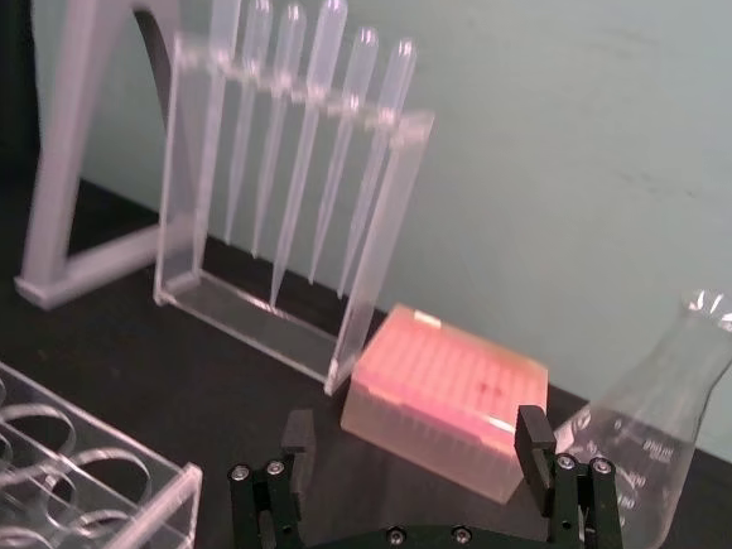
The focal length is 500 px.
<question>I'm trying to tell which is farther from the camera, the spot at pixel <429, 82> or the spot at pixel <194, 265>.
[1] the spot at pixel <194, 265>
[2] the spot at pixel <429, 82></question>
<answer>[2] the spot at pixel <429, 82></answer>
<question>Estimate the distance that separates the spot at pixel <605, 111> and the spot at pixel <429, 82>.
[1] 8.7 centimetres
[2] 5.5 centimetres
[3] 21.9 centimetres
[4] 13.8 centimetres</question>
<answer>[3] 21.9 centimetres</answer>
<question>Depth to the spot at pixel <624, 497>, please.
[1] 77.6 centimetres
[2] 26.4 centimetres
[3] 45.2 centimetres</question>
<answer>[2] 26.4 centimetres</answer>
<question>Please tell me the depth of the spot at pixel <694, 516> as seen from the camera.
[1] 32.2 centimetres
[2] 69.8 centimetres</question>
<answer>[1] 32.2 centimetres</answer>
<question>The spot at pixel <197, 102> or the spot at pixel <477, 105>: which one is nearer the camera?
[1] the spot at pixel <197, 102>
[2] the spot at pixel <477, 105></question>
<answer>[1] the spot at pixel <197, 102></answer>
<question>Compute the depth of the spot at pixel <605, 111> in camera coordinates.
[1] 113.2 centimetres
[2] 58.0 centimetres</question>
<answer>[2] 58.0 centimetres</answer>
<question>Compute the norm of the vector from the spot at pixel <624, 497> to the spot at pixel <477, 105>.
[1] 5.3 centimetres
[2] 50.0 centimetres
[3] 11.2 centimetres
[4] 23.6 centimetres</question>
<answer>[2] 50.0 centimetres</answer>
